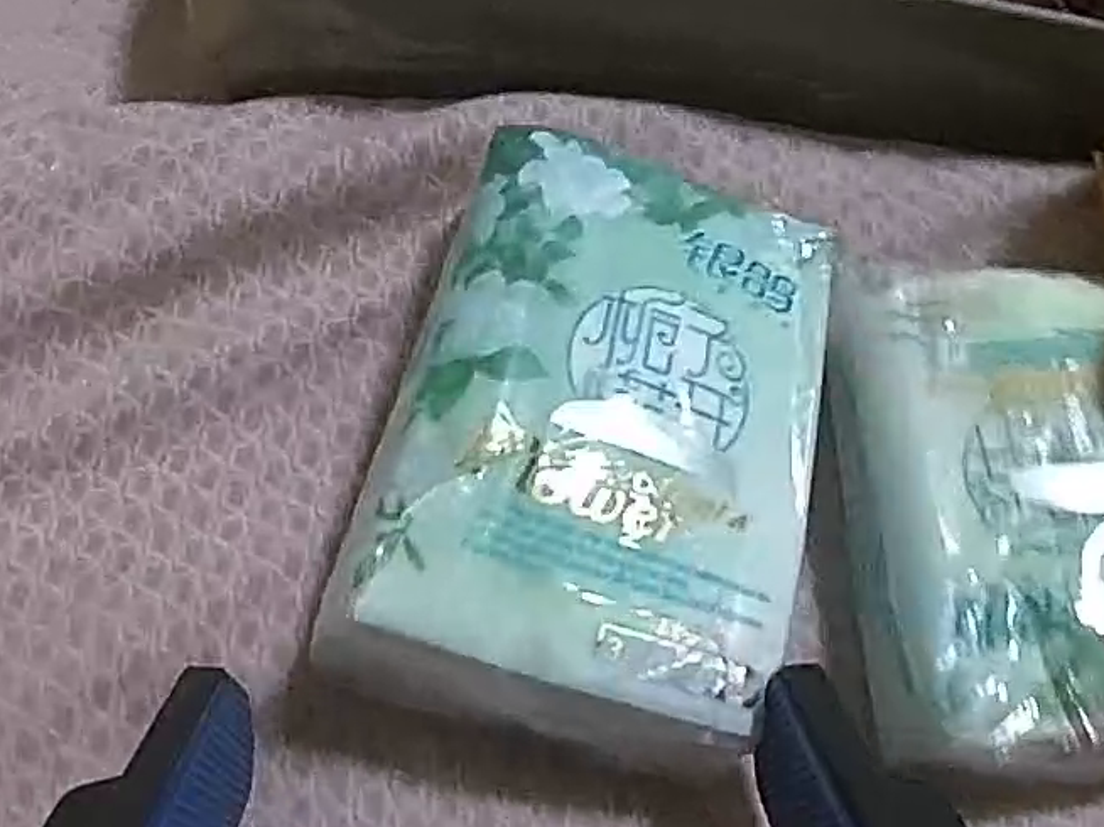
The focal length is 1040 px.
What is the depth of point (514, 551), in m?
0.114
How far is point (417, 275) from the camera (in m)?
0.153
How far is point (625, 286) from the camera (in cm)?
13.4
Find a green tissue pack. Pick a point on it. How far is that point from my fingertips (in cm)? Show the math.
Where the fingertips would meet: pixel (509, 686), depth ≈ 13.1 cm
Green tissue pack: pixel (573, 551), depth ≈ 11.5 cm
Ahead = object depth − fingertip depth = 11.5 − 13.1 = -1.6 cm
Right of the fingertips ≈ 0.7 cm
Down from the fingertips ≈ -2.0 cm
Straight-line distance = √(ahead² + right² + down²) = √((-1.6)² + 0.7² + (-2.0)²) = 2.7 cm
